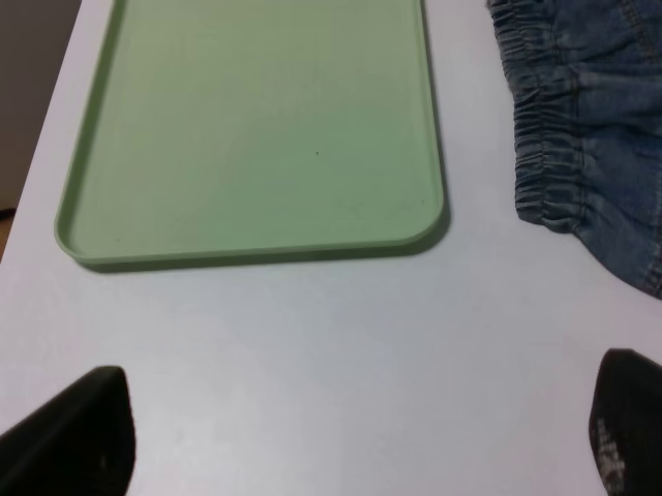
**Now determine: the point at <322, 446> or the point at <224, 96>, which is farther from the camera?
1: the point at <322, 446>
2: the point at <224, 96>**
2

**Distance, the point at <358, 105> to the waistband seen at <546, 132>?
1: 590 millimetres
2: 275 millimetres
3: 128 millimetres
4: 60 millimetres**
3

**Estimate the true distance between the tray seen at <259, 133> and the point at <282, 472>.
1: 135 millimetres
2: 229 millimetres**
2

